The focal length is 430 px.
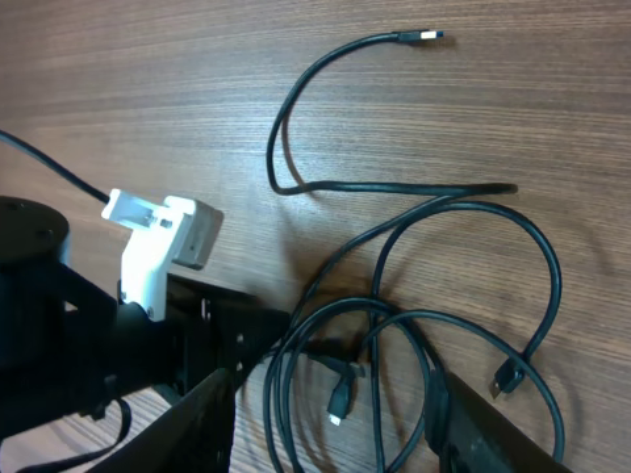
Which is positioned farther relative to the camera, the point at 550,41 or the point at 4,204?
the point at 550,41

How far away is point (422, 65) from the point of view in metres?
0.316

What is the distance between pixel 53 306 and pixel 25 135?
449 mm

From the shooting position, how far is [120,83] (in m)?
0.472

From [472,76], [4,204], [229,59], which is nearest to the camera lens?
[4,204]

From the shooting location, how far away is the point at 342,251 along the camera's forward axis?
13.25 inches

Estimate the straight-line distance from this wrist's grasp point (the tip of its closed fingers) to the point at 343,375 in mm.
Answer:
241

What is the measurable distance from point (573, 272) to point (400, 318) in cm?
11.7

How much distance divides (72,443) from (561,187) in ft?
1.768

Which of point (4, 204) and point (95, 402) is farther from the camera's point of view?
point (95, 402)

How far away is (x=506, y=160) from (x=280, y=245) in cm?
18.9

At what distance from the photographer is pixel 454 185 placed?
11.80 inches

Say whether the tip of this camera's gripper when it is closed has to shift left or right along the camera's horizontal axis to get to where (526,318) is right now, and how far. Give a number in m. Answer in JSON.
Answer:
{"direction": "right", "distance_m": 0.135}

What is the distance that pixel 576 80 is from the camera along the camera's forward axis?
0.878ft

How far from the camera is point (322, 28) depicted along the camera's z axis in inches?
14.08

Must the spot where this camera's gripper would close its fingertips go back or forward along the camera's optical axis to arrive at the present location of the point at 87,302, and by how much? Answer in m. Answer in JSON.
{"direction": "forward", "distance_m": 0.122}

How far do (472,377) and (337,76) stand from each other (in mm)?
254

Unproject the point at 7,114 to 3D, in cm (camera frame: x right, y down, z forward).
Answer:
(-40.1, -15.9, 57.0)

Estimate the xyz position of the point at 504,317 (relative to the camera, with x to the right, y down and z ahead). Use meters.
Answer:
(0.128, 0.055, 0.281)

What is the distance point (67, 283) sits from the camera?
0.203 metres

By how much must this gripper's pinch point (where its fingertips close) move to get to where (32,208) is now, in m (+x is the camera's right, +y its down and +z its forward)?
(-0.139, -0.048, 0.113)

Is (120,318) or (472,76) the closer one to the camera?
(120,318)

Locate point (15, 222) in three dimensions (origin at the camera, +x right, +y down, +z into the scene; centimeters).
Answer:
(-13.4, -0.6, 19.6)

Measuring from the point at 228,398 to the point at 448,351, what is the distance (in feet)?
0.786

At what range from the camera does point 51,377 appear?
0.216m

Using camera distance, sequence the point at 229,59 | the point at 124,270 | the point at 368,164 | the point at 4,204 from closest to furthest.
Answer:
1. the point at 4,204
2. the point at 124,270
3. the point at 368,164
4. the point at 229,59

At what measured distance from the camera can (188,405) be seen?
0.246ft
